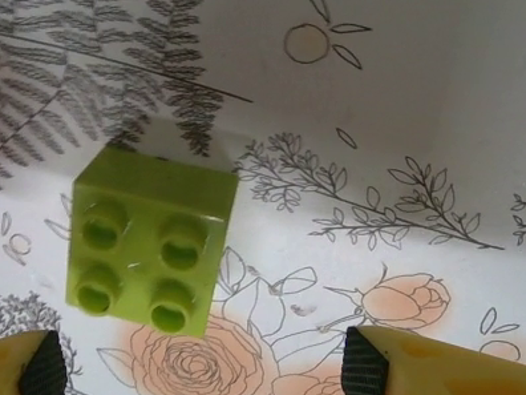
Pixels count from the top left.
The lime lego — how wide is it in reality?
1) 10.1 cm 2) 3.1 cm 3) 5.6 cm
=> 2) 3.1 cm
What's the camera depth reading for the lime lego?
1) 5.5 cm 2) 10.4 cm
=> 2) 10.4 cm
